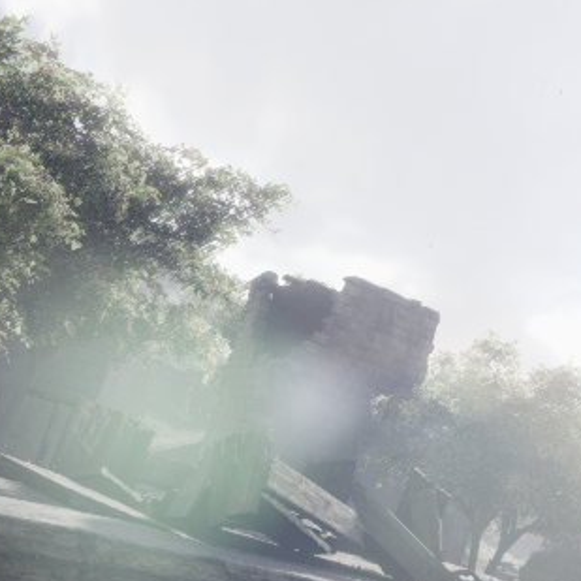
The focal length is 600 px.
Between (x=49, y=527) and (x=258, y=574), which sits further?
(x=258, y=574)

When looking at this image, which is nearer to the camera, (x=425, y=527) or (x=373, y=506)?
(x=373, y=506)

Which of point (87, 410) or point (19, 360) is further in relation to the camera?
point (19, 360)

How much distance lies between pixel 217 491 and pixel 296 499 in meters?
0.50

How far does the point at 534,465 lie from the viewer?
45.9 feet

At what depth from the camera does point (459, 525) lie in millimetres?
23514

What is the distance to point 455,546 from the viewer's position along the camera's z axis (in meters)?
23.3

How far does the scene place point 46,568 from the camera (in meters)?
3.20

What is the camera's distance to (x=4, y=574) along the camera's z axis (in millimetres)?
3147

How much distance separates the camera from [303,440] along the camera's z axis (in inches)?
1042

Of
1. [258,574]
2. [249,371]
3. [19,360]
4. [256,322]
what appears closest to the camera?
[258,574]

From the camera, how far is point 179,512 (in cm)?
377

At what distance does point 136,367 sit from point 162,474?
165 feet

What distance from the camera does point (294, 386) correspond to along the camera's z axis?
20.9 m

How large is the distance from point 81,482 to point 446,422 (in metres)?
12.6

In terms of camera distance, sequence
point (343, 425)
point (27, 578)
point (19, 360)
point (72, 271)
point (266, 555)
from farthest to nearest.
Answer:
1. point (343, 425)
2. point (19, 360)
3. point (72, 271)
4. point (266, 555)
5. point (27, 578)

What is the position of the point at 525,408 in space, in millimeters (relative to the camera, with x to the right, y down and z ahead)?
(6028, 3048, 14337)

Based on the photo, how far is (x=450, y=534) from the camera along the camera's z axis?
23.2 metres

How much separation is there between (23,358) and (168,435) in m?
31.8

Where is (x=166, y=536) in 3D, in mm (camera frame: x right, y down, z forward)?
(-717, 1483, 3568)

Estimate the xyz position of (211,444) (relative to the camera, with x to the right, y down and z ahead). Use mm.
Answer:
(-2978, 6271, 24085)

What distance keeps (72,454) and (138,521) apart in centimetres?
93

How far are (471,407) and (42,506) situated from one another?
13916mm
